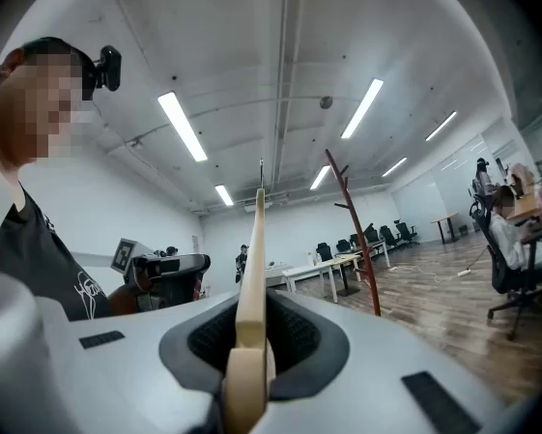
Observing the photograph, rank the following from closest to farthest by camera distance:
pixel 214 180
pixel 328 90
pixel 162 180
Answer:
pixel 328 90 < pixel 162 180 < pixel 214 180

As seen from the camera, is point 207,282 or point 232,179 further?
point 207,282

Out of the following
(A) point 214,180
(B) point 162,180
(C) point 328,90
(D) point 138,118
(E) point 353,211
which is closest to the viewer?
(E) point 353,211

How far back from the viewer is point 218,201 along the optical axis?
467.8cm

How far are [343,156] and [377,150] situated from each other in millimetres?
1388

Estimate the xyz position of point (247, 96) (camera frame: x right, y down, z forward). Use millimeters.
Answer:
(-320, -1816, 1798)

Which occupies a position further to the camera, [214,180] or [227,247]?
[227,247]

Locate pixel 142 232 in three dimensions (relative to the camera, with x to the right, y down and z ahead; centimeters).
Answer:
(-228.2, 28.2, 204.8)

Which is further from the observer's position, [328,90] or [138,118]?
[328,90]

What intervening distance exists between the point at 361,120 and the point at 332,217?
10.673 feet

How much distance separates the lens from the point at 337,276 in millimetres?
3911

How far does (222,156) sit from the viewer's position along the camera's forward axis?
9.478ft

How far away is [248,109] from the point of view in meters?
2.056

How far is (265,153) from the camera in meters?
3.198

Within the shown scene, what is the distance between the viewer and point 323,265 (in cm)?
254.5

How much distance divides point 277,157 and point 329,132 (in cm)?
144.5

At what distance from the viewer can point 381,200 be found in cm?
539.1

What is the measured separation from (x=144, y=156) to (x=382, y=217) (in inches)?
297.92

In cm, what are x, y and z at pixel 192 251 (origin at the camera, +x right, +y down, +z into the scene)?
(-227.1, 102.5, 384.7)

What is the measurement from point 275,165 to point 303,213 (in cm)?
213.1

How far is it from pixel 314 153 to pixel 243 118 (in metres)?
2.409

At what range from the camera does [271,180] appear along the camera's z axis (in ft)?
14.398

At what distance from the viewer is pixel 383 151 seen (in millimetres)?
4350
